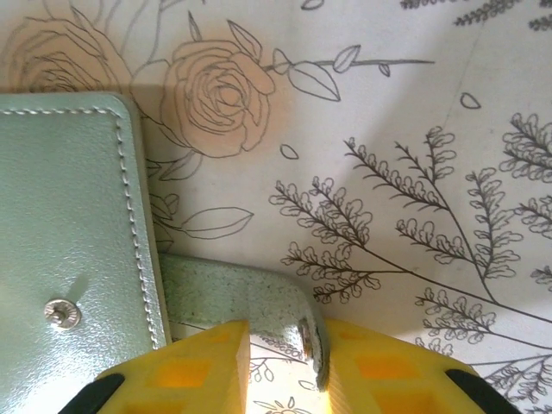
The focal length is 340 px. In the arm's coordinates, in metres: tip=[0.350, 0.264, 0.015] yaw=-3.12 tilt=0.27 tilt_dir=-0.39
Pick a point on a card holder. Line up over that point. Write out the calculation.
Card holder: pixel (78, 228)
Going straight down, the gripper lands at: (283, 332)
Error right in the picture ≈ -0.053 m
Error up in the picture ≈ 0.031 m
Picture right, in the arm's axes = (cos(yaw), sin(yaw)) = (cos(-3.12), sin(-3.12)) = (-1.000, -0.022)
Picture up, in the arm's axes = (-sin(yaw), cos(yaw)) = (0.022, -1.000)
Move = error right × picture right + error up × picture up = -0.053 × (-1.000, -0.022) + 0.031 × (0.022, -1.000) = (0.054, -0.030) m
New position = tip + move = (0.350, 0.264) + (0.054, -0.030) = (0.404, 0.234) m
Distance to move = √(0.054² + (-0.030)²) = 0.062 m
Lined up before moving (within 0.02 m)? 0.062 ≥ 0.02, so no
